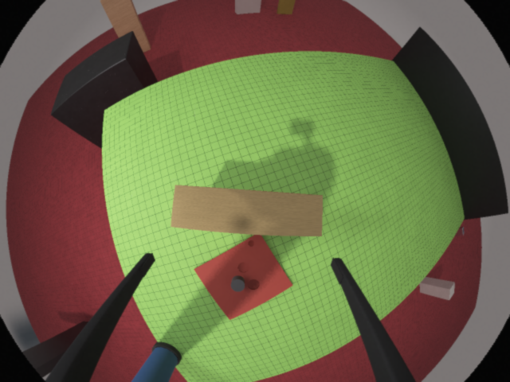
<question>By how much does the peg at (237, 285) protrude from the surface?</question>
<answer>2.8 cm</answer>
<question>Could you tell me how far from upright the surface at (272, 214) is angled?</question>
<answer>90 deg</answer>
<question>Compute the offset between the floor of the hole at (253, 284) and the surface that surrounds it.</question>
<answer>0.5 cm</answer>
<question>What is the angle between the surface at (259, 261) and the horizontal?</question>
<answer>0 deg</answer>
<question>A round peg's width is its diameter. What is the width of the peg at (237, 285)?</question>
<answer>3.0 cm</answer>
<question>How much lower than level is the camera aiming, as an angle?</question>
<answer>79 deg</answer>
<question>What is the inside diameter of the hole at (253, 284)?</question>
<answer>2.7 cm</answer>
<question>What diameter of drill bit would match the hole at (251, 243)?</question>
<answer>1.4 cm</answer>
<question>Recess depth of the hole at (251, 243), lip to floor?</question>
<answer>0.6 cm</answer>
